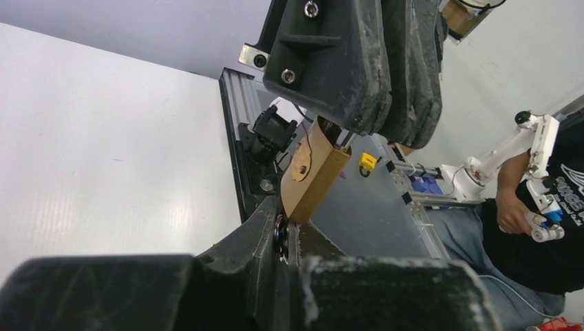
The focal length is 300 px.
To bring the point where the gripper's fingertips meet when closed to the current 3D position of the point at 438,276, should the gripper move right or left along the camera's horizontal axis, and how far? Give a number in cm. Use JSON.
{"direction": "right", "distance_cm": 2.0}

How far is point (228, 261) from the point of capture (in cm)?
7.1

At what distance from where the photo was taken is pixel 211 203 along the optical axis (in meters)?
0.557

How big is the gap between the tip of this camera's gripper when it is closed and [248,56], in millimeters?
75

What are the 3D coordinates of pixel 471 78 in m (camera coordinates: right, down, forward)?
(1.350, -0.690, 2.279)

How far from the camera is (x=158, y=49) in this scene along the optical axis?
2.380 feet

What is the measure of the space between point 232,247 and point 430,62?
0.245ft

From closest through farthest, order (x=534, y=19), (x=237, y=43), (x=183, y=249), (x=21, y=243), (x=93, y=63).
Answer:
(x=21, y=243) < (x=183, y=249) < (x=93, y=63) < (x=237, y=43) < (x=534, y=19)

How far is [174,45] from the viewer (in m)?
0.729

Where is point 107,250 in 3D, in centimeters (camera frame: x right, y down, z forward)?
(-27.0, 11.7, 42.3)

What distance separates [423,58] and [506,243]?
1109 mm

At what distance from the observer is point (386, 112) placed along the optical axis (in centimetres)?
7.8

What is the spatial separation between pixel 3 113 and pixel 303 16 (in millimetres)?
588

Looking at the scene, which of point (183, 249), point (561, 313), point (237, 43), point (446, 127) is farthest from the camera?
point (446, 127)

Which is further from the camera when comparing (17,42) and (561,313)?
(561,313)

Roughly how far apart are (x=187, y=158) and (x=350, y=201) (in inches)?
16.06

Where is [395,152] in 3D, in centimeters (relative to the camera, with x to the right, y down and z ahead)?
(34.1, -5.5, 102.2)

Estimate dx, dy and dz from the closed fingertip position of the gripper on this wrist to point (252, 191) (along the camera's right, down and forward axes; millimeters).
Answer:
(-85, 30, 464)

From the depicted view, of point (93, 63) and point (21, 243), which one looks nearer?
point (21, 243)

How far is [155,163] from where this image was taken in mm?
547

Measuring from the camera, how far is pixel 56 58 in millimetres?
575

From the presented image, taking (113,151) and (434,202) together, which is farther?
(434,202)

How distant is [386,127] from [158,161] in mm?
545

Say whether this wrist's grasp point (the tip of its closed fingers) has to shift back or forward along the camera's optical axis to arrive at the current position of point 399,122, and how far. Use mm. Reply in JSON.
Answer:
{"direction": "back", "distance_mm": 68}

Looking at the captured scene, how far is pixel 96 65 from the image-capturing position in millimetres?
614

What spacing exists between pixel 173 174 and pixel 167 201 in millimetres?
59

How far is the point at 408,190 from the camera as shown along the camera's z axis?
35.97 inches
